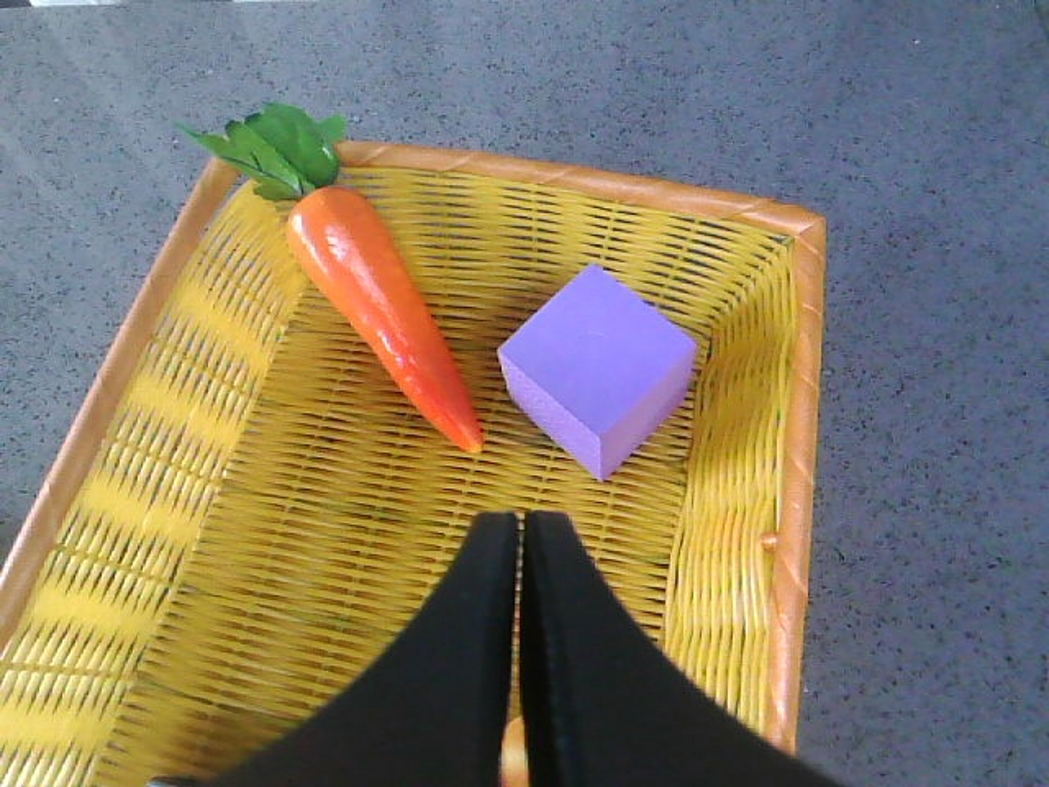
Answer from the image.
* **the purple cube at pixel (599, 368) real width:** 8cm.
* **the yellow basket at pixel (249, 512) depth value:** 38cm.
